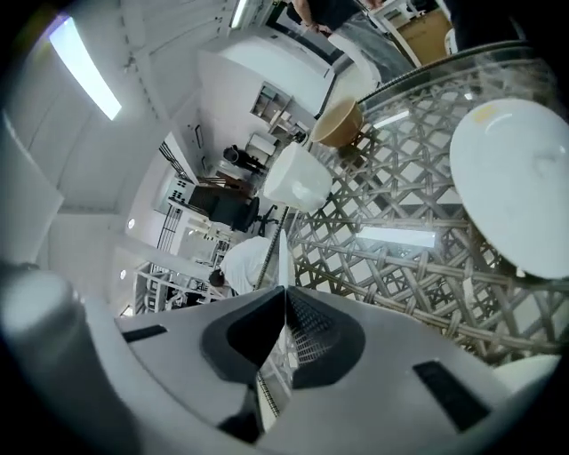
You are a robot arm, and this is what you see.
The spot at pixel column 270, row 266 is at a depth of 0.33 metres.
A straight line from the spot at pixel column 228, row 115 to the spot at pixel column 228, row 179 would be 2.00 metres long.
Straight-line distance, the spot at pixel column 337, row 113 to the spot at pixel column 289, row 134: 3.31 metres.
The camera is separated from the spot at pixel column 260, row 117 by 2.67 metres.
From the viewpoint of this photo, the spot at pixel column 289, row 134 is 2.92 metres away.
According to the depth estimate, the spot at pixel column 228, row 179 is 4.22 metres from the camera.
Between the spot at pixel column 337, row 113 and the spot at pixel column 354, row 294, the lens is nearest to the spot at pixel column 354, row 294.
